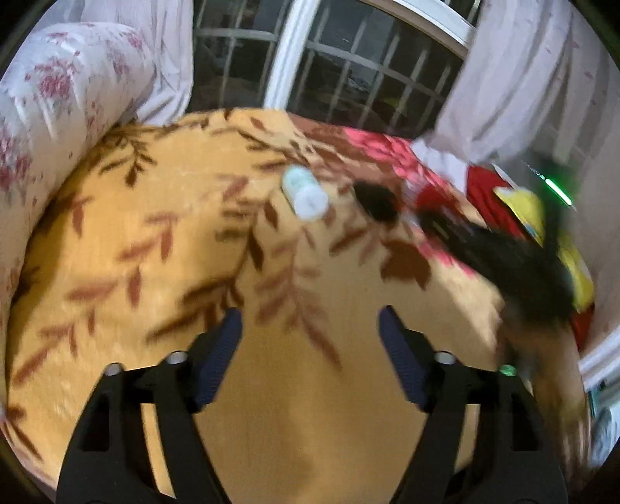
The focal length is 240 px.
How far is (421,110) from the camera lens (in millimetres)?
633

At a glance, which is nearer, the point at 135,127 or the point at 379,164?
the point at 135,127

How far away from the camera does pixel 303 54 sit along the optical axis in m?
0.470

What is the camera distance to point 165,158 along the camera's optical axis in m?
0.305

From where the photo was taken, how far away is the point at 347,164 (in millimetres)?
450

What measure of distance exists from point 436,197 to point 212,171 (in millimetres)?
296

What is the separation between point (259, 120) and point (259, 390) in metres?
0.482

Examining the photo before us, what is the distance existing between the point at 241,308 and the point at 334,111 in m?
0.643

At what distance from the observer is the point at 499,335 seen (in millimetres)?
147

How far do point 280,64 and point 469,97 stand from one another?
1.454ft

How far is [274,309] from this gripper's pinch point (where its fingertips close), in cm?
9.0

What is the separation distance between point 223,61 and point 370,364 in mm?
707

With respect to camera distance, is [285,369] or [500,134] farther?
[500,134]

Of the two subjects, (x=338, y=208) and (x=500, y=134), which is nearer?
(x=338, y=208)

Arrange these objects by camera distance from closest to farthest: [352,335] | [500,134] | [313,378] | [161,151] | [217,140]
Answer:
[313,378], [352,335], [161,151], [217,140], [500,134]

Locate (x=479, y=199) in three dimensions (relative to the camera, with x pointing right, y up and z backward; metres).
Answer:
(0.460, 0.146, -0.528)

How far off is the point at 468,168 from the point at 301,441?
2.380 feet

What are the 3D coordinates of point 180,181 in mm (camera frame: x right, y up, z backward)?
(-179, 96, -279)

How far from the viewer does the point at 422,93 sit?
0.583 meters

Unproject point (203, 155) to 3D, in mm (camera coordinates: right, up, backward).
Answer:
(-174, 155, -334)

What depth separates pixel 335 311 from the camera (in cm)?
23.1

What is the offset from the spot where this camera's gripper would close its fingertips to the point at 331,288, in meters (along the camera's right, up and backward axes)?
(0.020, -0.004, -0.120)

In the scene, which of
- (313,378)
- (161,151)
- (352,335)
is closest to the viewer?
(313,378)

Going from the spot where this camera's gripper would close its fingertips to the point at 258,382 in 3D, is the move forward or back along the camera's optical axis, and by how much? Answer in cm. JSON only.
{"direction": "forward", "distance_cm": 2.2}

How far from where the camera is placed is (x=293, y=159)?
0.399 meters

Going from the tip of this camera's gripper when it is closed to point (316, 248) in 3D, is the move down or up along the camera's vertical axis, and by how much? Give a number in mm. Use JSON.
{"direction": "up", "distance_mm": 39}

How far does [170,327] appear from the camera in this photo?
0.530 feet
